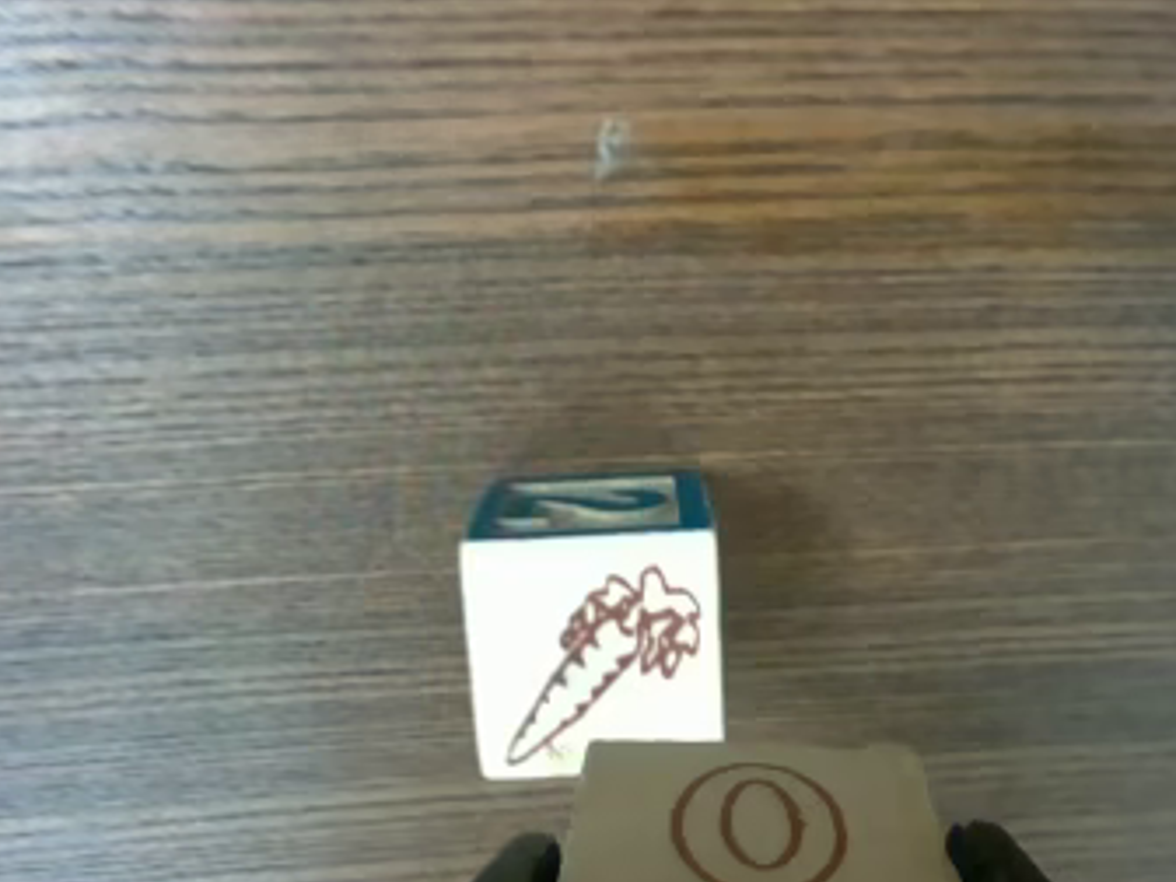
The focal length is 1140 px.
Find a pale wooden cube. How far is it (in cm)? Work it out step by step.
Pixel: (589, 551)
Edge pixels: (468, 631), (716, 617)
Size in the image = √((716 - 468)² + (631 - 617)²) = 248 px
Physical size ≈ 2.8 cm
Distance from the camera = focal length · physical size / size in the image = 1140 · 2.8 / 248 = 12.9 cm
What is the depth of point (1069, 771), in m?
0.176
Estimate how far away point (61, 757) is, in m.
0.161
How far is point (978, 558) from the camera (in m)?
0.165
